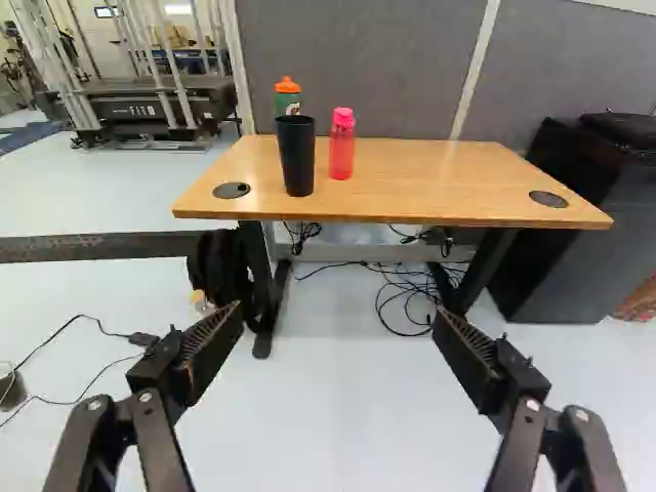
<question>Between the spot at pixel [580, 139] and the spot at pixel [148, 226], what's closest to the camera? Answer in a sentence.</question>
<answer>Of the spot at pixel [580, 139] and the spot at pixel [148, 226], the camera is closer to the spot at pixel [580, 139].</answer>
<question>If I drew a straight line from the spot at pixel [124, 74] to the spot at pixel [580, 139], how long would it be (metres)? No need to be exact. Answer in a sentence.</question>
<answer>The distance from the spot at pixel [124, 74] to the spot at pixel [580, 139] is 7.9 m.</answer>
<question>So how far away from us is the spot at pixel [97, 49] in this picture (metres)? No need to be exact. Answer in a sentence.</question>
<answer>From where the picture was taken, the spot at pixel [97, 49] is about 4.9 m away.</answer>
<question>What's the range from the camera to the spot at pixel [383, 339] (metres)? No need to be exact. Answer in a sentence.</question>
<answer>In this image, the depth of the spot at pixel [383, 339] is roughly 1.1 m.</answer>
